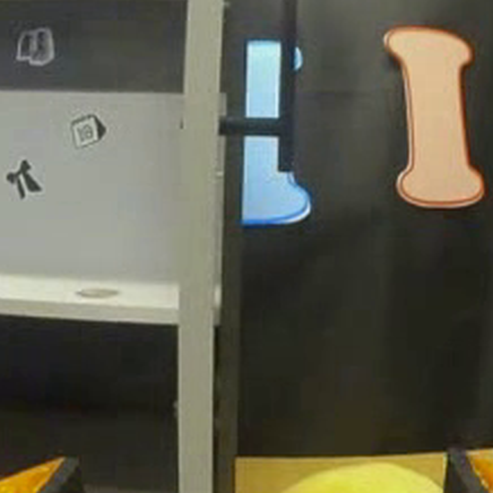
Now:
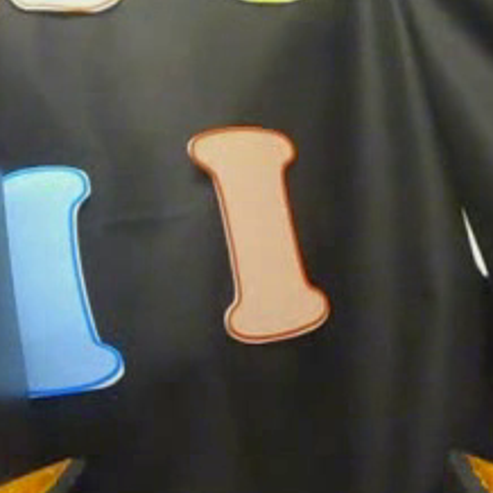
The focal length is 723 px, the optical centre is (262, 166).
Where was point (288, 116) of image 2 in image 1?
[469, 27]
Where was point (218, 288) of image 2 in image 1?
[395, 155]
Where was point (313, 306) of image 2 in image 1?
[471, 184]
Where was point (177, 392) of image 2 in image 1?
[349, 239]
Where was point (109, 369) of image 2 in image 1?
[299, 208]
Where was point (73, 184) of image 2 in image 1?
[288, 57]
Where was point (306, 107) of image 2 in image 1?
[486, 24]
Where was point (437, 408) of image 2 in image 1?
out of view
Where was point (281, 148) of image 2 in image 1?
[460, 50]
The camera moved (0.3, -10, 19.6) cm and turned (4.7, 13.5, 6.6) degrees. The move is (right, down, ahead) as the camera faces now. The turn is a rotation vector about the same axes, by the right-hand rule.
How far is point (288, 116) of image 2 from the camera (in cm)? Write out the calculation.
Match in image 1: (469, 27)
Lens distortion: too large to triangulate
Depth by eye ≈ 99.0 cm
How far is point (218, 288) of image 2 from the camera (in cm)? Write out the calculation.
Match in image 1: (395, 155)
Lens distortion: too large to triangulate
Depth by eye ≈ 86.9 cm
